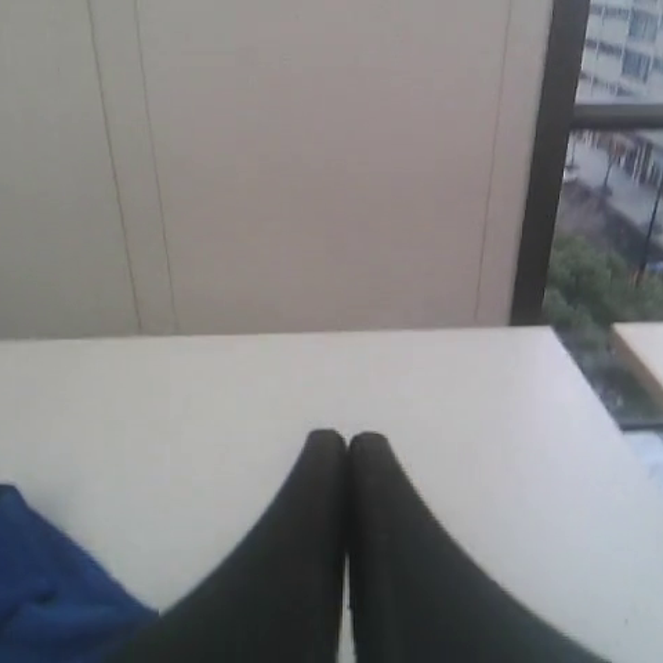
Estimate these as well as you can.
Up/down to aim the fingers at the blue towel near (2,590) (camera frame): Down.
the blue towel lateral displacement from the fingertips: 21.7 cm to the left.
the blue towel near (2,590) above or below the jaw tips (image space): Below.
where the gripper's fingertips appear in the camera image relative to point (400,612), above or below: Above.
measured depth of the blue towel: 44.1 cm.
